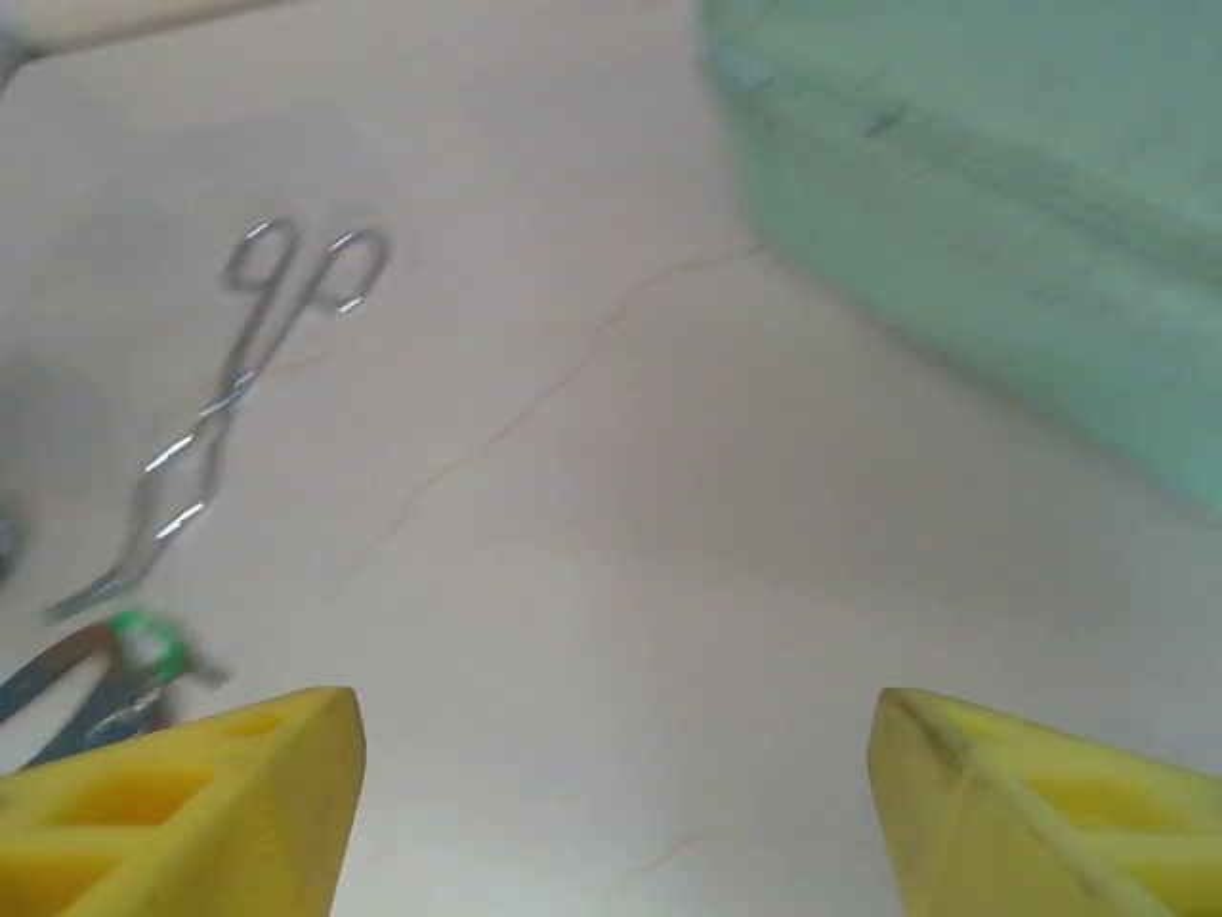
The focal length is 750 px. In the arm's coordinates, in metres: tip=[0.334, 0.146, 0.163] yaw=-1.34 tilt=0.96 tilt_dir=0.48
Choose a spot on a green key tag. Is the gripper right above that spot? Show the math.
Green key tag: pixel (149, 640)
Going straight down, the gripper lands at: (785, 779)
Gap right in the image ≈ -0.274 m
Gap up in the image ≈ 0.058 m
Image right, in the arm's axes = (cos(yaw), sin(yaw)) = (cos(-1.34), sin(-1.34)) = (0.229, -0.973)
Image up, in the arm's axes = (-sin(yaw), cos(yaw)) = (0.973, 0.229)
Move = gap right × image right + gap up × image up = -0.274 × (0.229, -0.973) + 0.058 × (0.973, 0.229) = (-0.006, 0.280) m
New position = tip + move = (0.334, 0.146) + (-0.006, 0.280) = (0.328, 0.426) m
Length of the move = √((-0.006)² + 0.280²) = 0.280 m
Lined up (within 0.02 m)? 0.280 ≥ 0.02, so no
